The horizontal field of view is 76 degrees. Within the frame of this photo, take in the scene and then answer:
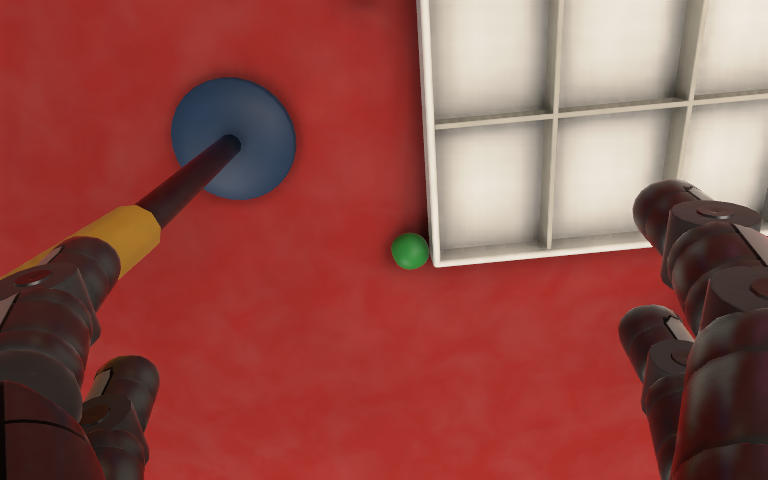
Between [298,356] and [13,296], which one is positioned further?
[298,356]

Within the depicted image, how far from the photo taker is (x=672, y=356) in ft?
0.385

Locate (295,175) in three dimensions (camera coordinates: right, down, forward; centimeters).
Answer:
(-6.8, -5.0, 38.3)

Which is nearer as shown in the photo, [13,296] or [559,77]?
[13,296]

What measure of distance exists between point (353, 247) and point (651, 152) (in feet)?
0.802

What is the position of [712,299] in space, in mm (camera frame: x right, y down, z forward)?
(49, 9, 75)

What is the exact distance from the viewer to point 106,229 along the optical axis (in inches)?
6.91

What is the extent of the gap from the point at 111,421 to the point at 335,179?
28.6 cm

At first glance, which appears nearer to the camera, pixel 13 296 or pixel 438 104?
pixel 13 296

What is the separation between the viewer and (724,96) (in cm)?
35.3

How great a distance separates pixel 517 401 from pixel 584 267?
5.89 inches

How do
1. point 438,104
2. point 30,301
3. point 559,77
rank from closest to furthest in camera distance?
point 30,301, point 559,77, point 438,104

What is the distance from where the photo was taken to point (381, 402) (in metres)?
0.473

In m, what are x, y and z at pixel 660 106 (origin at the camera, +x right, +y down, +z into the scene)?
(0.195, -0.094, 0.351)

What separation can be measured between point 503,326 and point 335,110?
0.238 m

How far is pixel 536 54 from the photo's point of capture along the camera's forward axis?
1.154ft

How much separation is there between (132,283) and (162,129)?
135mm

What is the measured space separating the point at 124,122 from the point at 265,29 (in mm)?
125

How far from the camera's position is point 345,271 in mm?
417

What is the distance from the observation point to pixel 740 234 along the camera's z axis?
0.091 meters

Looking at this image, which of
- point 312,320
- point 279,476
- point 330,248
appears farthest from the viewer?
point 279,476

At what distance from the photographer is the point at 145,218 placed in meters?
0.197

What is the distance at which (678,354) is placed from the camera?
118mm
